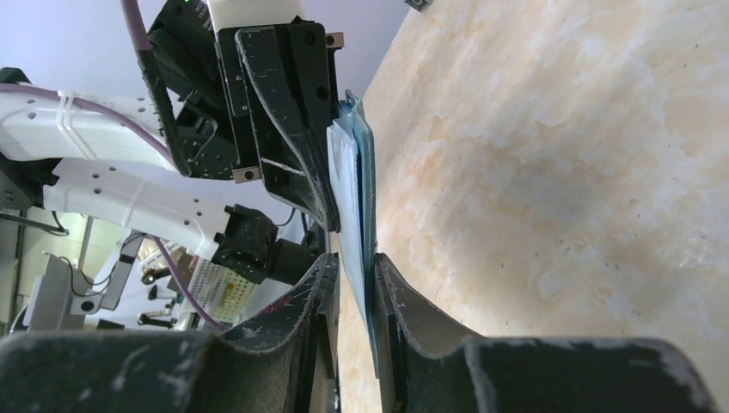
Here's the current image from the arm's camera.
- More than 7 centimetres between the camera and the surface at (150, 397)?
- No.
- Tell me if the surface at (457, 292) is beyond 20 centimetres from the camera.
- Yes.
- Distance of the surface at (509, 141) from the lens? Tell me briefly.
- I'd estimate 27.0 centimetres.
